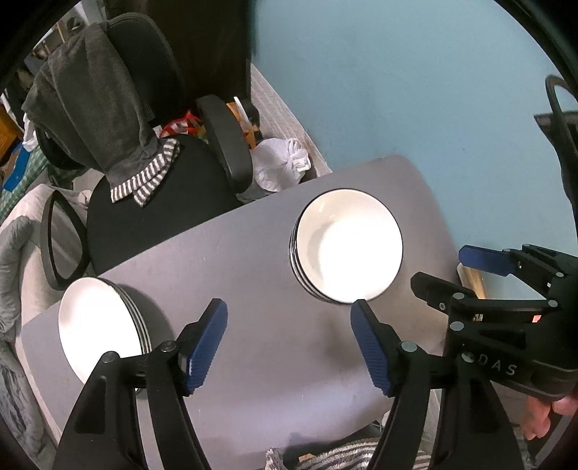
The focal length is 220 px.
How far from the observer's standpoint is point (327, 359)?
0.868ft

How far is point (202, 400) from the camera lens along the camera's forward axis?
0.233m

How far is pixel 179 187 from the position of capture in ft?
1.718

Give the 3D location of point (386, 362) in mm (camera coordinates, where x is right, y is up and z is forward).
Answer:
(37, -44, 67)

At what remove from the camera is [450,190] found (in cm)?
28.6

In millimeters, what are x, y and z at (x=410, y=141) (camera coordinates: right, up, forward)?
(223, 183, 319)

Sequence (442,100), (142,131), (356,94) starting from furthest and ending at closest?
(142,131), (356,94), (442,100)

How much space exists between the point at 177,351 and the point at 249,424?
26.3 centimetres

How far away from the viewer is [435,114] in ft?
0.784

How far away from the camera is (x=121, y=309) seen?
20.7 centimetres

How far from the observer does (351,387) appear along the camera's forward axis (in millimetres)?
258

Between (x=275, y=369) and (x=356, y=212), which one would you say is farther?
(x=275, y=369)

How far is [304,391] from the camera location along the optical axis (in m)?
0.252

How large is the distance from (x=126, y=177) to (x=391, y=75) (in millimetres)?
679

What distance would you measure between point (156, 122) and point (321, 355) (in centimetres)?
68.0

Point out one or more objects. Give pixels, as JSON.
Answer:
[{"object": "plates", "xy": [98, 325]}]

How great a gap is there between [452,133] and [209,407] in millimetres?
525

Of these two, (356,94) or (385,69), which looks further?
(356,94)
